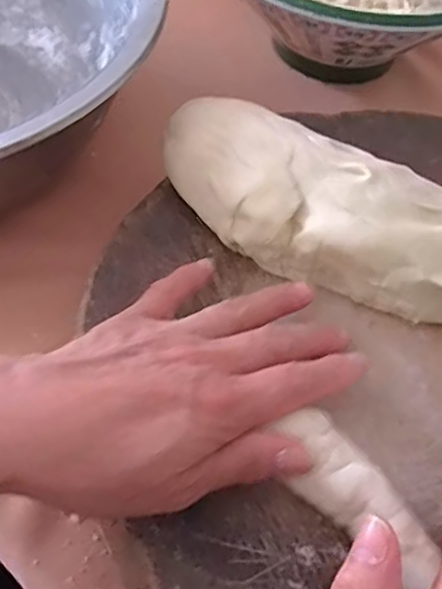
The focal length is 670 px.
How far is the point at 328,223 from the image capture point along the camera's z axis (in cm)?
32.6

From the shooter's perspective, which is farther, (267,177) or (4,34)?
(4,34)

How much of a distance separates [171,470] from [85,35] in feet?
1.197

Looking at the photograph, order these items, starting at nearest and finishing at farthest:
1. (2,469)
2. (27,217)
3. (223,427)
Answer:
(2,469)
(223,427)
(27,217)

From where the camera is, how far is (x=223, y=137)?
1.160 ft

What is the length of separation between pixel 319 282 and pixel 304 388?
0.264 ft

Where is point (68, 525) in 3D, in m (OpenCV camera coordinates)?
(-0.069, 0.104, 0.309)

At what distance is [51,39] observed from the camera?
51.2 cm

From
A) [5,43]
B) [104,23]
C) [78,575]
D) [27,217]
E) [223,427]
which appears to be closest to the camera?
[223,427]

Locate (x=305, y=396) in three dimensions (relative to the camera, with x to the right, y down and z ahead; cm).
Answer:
(3.5, 4.2, 28.2)

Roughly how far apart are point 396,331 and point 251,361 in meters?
0.095

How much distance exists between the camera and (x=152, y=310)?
30.0 centimetres

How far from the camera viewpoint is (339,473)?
0.870 ft

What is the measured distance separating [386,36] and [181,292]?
0.232 meters

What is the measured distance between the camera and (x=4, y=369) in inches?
9.72

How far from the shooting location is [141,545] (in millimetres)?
270

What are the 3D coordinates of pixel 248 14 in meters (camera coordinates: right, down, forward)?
(0.023, -0.241, 0.569)

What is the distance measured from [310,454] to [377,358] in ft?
0.256

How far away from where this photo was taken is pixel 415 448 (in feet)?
0.996

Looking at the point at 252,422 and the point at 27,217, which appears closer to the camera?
the point at 252,422

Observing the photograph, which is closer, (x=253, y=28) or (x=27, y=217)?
(x=27, y=217)

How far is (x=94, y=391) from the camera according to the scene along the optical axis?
0.249 metres

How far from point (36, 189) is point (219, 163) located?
129 mm
